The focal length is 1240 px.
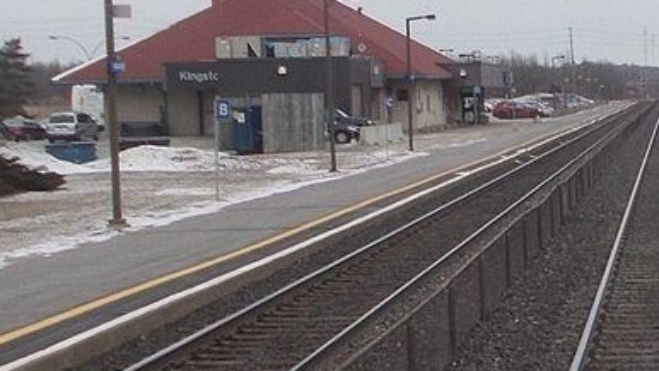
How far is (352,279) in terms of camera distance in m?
15.9

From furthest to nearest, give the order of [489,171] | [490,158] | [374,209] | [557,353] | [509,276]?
[490,158], [489,171], [374,209], [509,276], [557,353]

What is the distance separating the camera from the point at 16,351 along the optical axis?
11.1 meters

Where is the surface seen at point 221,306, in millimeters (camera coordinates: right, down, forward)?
(-1211, 1363, 14152)

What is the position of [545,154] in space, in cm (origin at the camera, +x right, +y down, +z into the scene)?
(783, -111, 4456)

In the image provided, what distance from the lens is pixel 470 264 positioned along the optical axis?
12.5 m

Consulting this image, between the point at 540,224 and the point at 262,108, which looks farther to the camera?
the point at 262,108

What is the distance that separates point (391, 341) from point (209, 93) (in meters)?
60.1

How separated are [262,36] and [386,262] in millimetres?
56489

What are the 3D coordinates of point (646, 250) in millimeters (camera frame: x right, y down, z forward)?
(4861, 1001, 18757)

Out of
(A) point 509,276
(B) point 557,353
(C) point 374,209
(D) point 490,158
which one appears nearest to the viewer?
(B) point 557,353

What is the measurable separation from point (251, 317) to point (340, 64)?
48819 mm

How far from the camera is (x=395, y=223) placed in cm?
2293

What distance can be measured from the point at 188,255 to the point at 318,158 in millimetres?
28992

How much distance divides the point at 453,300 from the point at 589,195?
18.7 metres

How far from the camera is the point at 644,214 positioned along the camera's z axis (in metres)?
24.4

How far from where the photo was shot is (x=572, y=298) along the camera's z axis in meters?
14.4

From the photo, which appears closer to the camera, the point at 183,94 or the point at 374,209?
the point at 374,209

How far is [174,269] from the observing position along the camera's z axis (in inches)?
656

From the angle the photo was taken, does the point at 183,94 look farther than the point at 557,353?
Yes

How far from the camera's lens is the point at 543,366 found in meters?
10.7

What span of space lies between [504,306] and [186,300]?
11.5 ft

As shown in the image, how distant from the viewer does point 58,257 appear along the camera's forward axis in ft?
60.1
